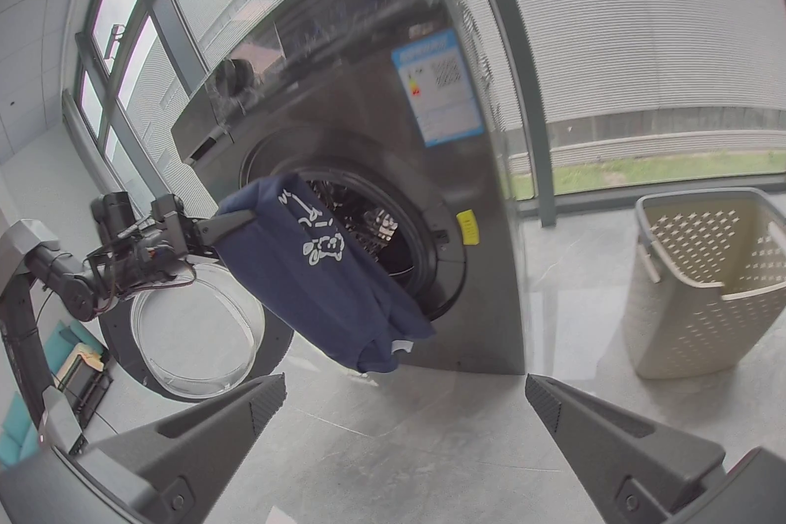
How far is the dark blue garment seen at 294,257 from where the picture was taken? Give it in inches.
Approx. 11.4 in

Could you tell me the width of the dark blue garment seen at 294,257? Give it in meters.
Approx. 0.141 m

